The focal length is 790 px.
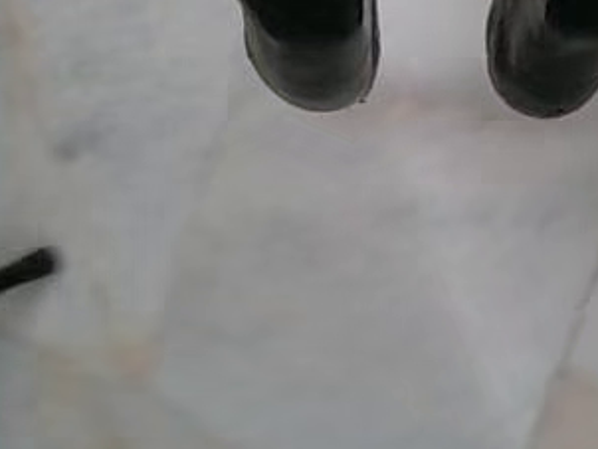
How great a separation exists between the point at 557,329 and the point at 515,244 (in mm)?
73

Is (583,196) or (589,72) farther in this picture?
(583,196)

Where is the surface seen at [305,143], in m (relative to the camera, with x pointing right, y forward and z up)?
(0.007, 0.641, 0.066)

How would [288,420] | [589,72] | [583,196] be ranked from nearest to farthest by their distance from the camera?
[589,72], [583,196], [288,420]

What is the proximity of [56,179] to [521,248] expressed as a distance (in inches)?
15.75

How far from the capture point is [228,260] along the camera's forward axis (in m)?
0.673

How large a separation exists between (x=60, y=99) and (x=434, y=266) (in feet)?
1.143

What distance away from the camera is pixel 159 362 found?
707mm

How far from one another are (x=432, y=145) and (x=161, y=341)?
285 mm

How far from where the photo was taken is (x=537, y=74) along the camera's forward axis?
8.5cm

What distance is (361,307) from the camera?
25.30 inches

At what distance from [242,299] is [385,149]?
17.3 centimetres

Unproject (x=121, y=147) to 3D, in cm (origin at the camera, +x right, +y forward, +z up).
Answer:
(-14.6, 69.2, 6.6)

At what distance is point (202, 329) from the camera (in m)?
0.688

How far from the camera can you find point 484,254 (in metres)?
0.608

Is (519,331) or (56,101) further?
(56,101)

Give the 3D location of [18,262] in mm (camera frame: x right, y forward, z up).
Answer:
(-236, 724, -30)

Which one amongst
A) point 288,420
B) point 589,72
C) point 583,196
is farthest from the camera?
point 288,420

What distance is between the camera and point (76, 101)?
700 millimetres

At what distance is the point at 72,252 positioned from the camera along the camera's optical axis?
72.3 cm

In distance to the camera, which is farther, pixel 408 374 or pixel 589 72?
pixel 408 374

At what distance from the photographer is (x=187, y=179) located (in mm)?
676

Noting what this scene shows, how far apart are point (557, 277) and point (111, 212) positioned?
374mm
